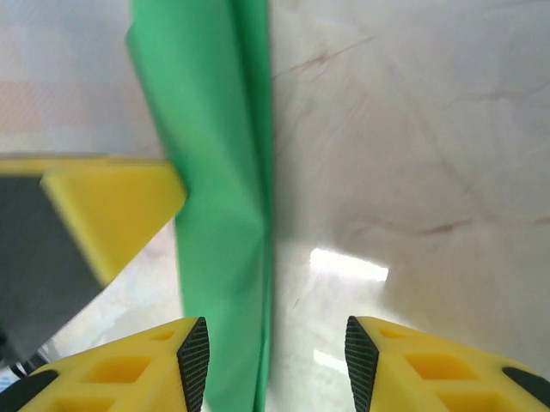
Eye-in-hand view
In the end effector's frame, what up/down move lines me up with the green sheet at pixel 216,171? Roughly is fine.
3 cm up
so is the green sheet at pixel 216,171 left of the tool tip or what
yes
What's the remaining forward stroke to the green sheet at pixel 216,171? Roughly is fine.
~4 cm
